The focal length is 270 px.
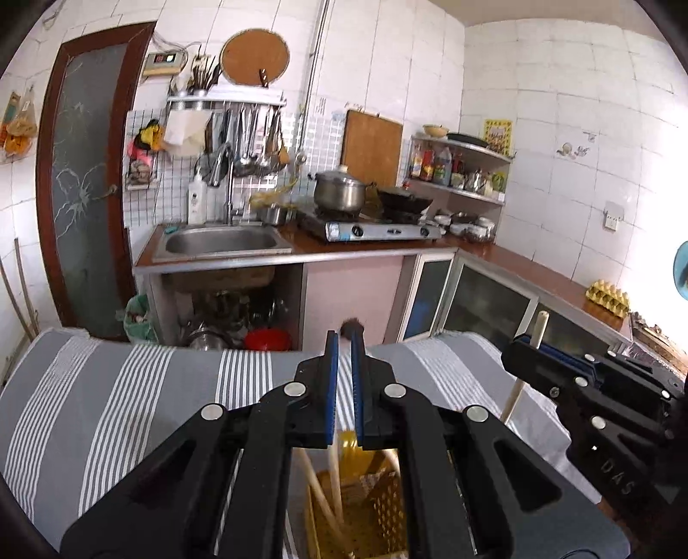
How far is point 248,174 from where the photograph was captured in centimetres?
118.1

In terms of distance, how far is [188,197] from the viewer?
3.745ft

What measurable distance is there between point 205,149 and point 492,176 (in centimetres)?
183.0

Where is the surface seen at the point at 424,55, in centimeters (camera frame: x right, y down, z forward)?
(60.6, -163.9, 141.7)

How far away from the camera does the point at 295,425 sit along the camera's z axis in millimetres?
68

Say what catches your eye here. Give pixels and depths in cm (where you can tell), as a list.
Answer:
- yellow basket [379,508]
- striped cloth [129,387]: 27.9 cm

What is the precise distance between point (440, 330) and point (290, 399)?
5.420 ft

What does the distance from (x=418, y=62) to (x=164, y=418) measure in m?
2.241

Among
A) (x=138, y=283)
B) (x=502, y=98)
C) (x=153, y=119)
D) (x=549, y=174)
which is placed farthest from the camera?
(x=502, y=98)

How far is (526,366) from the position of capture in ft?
0.332

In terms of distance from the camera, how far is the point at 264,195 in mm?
1295

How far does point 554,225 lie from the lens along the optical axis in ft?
4.317

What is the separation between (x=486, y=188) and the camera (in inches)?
61.16

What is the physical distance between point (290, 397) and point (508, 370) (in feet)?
0.354

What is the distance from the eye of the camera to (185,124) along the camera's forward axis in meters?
0.863

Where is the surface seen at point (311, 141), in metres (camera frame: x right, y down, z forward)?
(-0.176, -0.744, 1.350)

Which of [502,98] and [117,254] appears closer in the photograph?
[117,254]

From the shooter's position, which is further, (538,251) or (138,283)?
(538,251)
